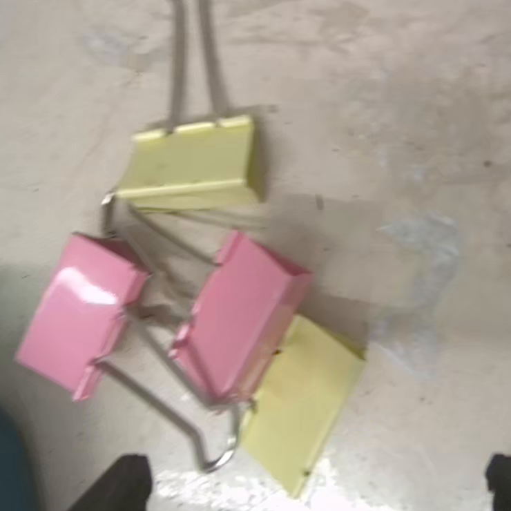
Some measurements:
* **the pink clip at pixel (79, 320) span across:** 3.3 centimeters
